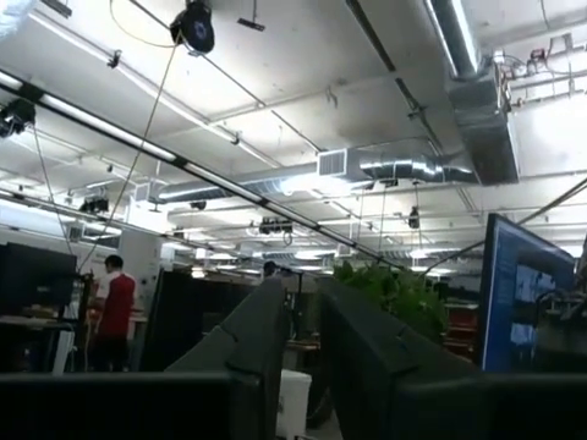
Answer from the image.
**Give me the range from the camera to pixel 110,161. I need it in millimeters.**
4501 millimeters.

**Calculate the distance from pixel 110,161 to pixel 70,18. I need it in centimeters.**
217.6 centimeters.

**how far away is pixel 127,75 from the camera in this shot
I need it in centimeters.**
301.1 centimeters.

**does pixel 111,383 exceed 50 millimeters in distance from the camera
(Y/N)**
N.

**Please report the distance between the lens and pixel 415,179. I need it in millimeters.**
3673 millimeters.

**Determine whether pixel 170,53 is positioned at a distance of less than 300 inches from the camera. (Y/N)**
Y.

